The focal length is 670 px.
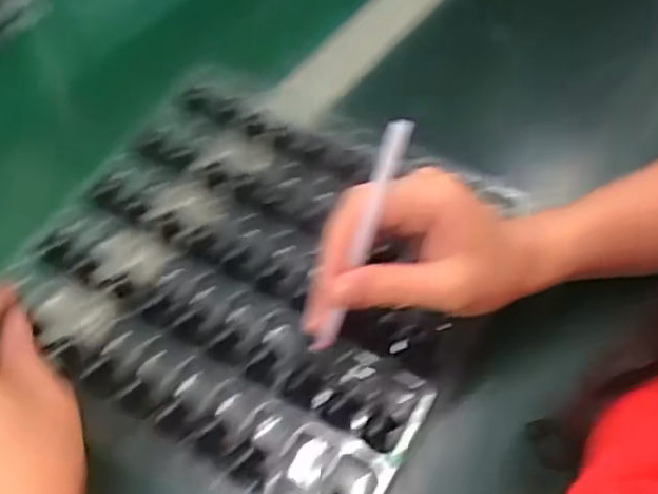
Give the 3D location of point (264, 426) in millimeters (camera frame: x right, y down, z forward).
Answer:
(-34, 93, 342)

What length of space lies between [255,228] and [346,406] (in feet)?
0.412

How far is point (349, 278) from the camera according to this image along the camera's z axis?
0.991 feet

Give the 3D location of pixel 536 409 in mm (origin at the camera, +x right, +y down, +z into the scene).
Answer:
(119, 94, 388)

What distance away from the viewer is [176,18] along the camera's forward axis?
1.067 metres

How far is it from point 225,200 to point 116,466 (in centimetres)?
17.0

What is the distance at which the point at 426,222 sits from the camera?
31.2 cm

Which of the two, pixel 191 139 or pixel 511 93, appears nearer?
pixel 191 139

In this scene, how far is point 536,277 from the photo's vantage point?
0.341m

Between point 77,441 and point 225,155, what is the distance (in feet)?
0.728

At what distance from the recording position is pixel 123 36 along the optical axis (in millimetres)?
1043

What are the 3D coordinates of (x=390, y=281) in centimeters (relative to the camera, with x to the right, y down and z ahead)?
(2.8, 1.6, 30.7)

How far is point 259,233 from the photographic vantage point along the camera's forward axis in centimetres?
40.8

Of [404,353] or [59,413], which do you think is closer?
[59,413]

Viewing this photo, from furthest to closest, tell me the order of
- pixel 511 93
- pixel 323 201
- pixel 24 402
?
pixel 511 93 → pixel 323 201 → pixel 24 402

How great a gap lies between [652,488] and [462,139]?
0.405 metres

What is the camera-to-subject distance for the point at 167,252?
1.317 ft

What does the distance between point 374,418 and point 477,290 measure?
0.086 metres

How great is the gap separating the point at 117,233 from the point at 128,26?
0.709 metres

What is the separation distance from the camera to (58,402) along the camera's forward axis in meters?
0.286

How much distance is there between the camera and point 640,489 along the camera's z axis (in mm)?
244

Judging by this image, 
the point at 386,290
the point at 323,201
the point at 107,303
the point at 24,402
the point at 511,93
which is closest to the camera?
the point at 24,402

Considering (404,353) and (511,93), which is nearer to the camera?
(404,353)
